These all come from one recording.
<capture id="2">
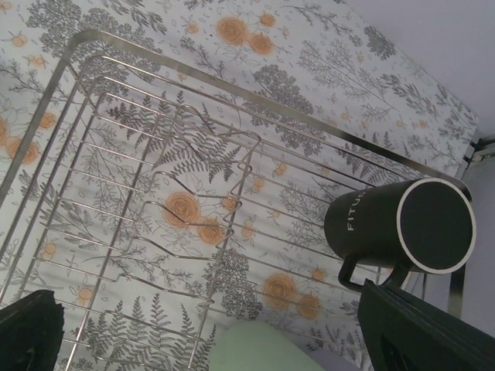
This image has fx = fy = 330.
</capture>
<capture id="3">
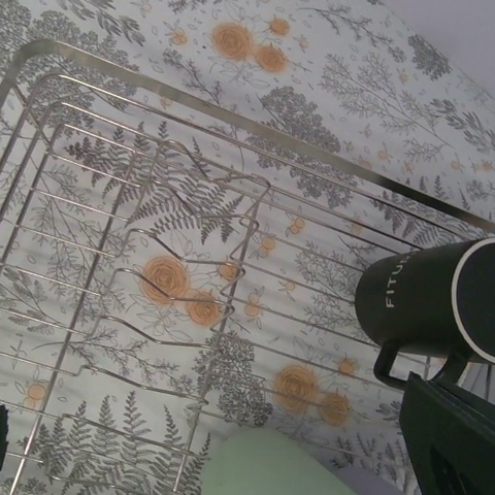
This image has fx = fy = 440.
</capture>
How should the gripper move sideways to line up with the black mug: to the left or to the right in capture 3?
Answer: Right
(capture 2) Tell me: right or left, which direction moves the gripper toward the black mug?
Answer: Right
